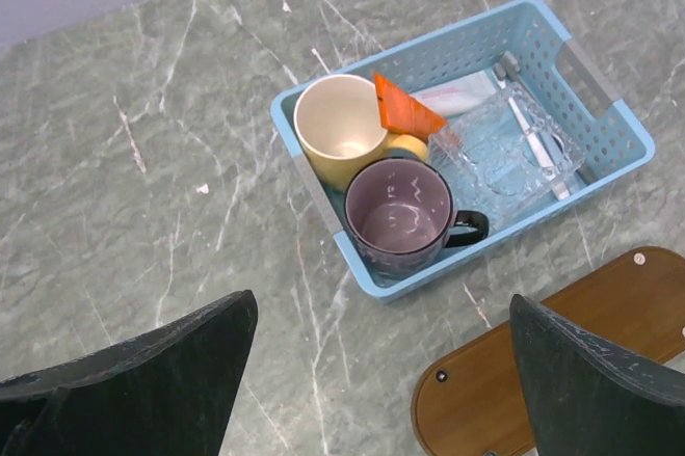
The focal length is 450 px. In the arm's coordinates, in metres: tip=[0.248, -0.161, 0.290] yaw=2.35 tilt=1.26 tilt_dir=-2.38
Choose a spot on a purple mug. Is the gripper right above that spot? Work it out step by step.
Purple mug: pixel (401, 213)
Going straight down, the gripper lands at: (372, 382)
Gap right in the image ≈ 0.022 m
Gap up in the image ≈ 0.150 m
Image right, in the arm's axes = (cos(yaw), sin(yaw)) = (cos(2.35), sin(2.35)) = (-0.703, 0.711)
Image up, in the arm's axes = (-sin(yaw), cos(yaw)) = (-0.711, -0.703)
Move = gap right × image right + gap up × image up = 0.022 × (-0.703, 0.711) + 0.150 × (-0.711, -0.703) = (-0.122, -0.090) m
New position = tip + move = (0.248, -0.161) + (-0.122, -0.090) = (0.126, -0.251) m
Length of the move = √((-0.122)² + (-0.090)²) = 0.152 m
Lined up (within 0.02 m)? 0.152 ≥ 0.02, so no
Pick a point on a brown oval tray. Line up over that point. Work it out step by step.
Brown oval tray: pixel (614, 306)
Going straight down, the gripper lands at: (372, 382)
Gap right in the image ≈ 0.221 m
Gap up in the image ≈ 0.069 m
Image right, in the arm's axes = (cos(yaw), sin(yaw)) = (cos(2.35), sin(2.35)) = (-0.703, 0.711)
Image up, in the arm's axes = (-sin(yaw), cos(yaw)) = (-0.711, -0.703)
Move = gap right × image right + gap up × image up = 0.221 × (-0.703, 0.711) + 0.069 × (-0.711, -0.703) = (-0.204, 0.109) m
New position = tip + move = (0.248, -0.161) + (-0.204, 0.109) = (0.044, -0.052) m
Length of the move = √((-0.204)² + 0.109²) = 0.231 m
Lined up already (within 0.02 m)? 0.231 ≥ 0.02, so no
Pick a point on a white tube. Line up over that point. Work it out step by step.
White tube: pixel (456, 94)
Going straight down, the gripper lands at: (372, 382)
Gap right in the image ≈ 0.081 m
Gap up in the image ≈ 0.300 m
Image right, in the arm's axes = (cos(yaw), sin(yaw)) = (cos(2.35), sin(2.35)) = (-0.703, 0.711)
Image up, in the arm's axes = (-sin(yaw), cos(yaw)) = (-0.711, -0.703)
Move = gap right × image right + gap up × image up = 0.081 × (-0.703, 0.711) + 0.300 × (-0.711, -0.703) = (-0.270, -0.153) m
New position = tip + move = (0.248, -0.161) + (-0.270, -0.153) = (-0.022, -0.314) m
Length of the move = √((-0.270)² + (-0.153)²) = 0.310 m
Lined up already (within 0.02 m)? 0.310 ≥ 0.02, so no
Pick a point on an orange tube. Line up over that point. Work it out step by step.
Orange tube: pixel (409, 108)
Going straight down, the gripper lands at: (372, 382)
Gap right in the image ≈ 0.023 m
Gap up in the image ≈ 0.215 m
Image right, in the arm's axes = (cos(yaw), sin(yaw)) = (cos(2.35), sin(2.35)) = (-0.703, 0.711)
Image up, in the arm's axes = (-sin(yaw), cos(yaw)) = (-0.711, -0.703)
Move = gap right × image right + gap up × image up = 0.023 × (-0.703, 0.711) + 0.215 × (-0.711, -0.703) = (-0.169, -0.135) m
New position = tip + move = (0.248, -0.161) + (-0.169, -0.135) = (0.079, -0.296) m
Length of the move = √((-0.169)² + (-0.135)²) = 0.216 m
Lined up already (within 0.02 m)? 0.216 ≥ 0.02, so no
